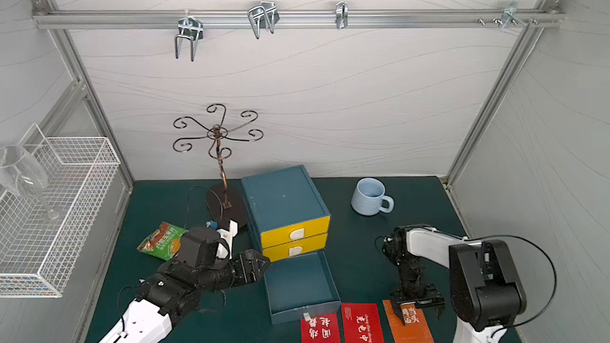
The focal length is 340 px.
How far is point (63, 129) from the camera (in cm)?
83.4
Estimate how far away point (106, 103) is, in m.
1.015
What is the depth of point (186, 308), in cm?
55.0
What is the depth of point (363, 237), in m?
0.936
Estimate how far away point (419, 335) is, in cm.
88.2
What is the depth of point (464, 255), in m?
0.556
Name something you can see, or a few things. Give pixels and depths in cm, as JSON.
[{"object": "teal bottom drawer", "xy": [296, 287], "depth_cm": 95.8}, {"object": "teal drawer cabinet", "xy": [288, 216], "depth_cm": 85.1}, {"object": "clear wine glass", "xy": [28, 177], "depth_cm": 62.9}, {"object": "white wire basket", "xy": [35, 242], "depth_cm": 68.2}]
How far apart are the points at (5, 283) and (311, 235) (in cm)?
62.9
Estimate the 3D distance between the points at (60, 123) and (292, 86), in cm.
60.6
